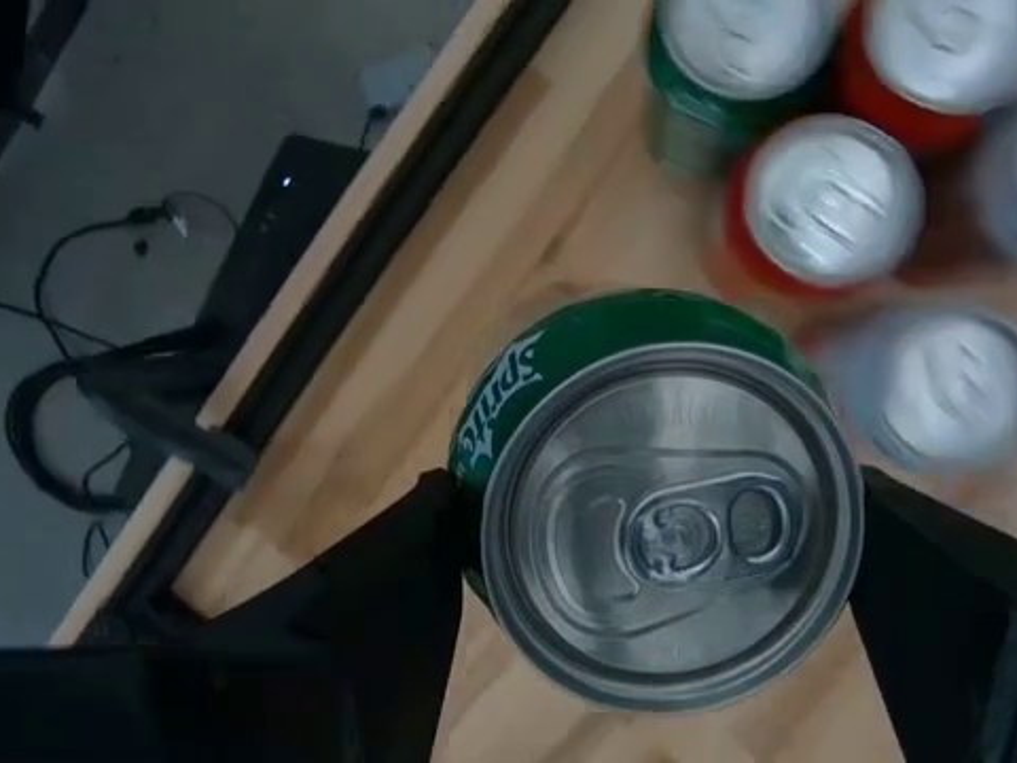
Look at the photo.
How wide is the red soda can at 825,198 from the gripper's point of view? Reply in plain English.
A grasp on the red soda can at 825,198 requires a jaw opening of about 6.6 centimetres.
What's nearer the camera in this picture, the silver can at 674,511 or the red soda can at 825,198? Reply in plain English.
Between the silver can at 674,511 and the red soda can at 825,198, the one closer to the camera is the silver can.
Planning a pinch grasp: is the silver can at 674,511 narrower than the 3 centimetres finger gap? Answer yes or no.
no
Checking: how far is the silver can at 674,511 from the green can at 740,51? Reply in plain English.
The silver can at 674,511 and the green can at 740,51 sit about 19.2 centimetres from each other.
